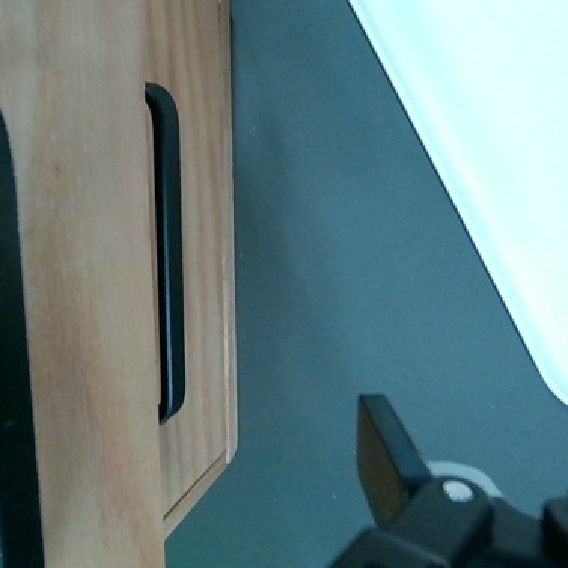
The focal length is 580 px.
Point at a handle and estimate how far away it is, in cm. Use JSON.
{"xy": [160, 104], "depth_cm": 26.3}
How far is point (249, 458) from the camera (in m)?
0.427
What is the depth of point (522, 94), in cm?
30.4
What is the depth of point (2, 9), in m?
0.165
